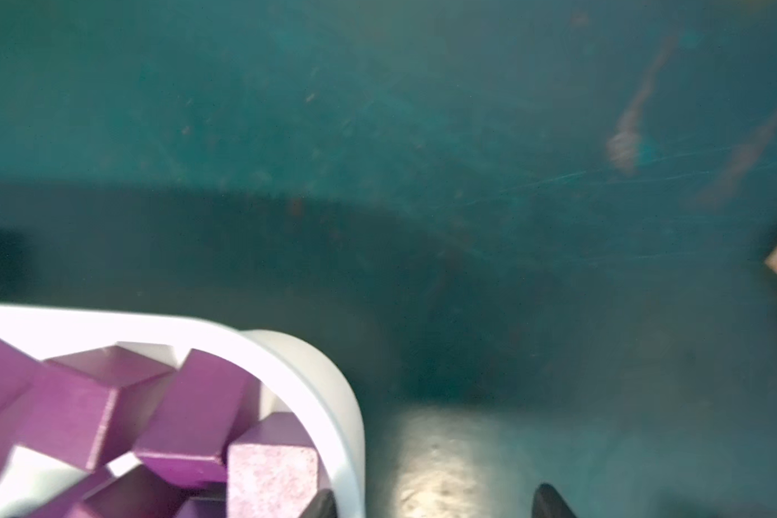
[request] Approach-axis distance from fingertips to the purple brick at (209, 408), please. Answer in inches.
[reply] 1.4 inches.
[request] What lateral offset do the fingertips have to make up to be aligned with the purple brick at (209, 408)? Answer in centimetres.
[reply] Left by 7.4 centimetres.
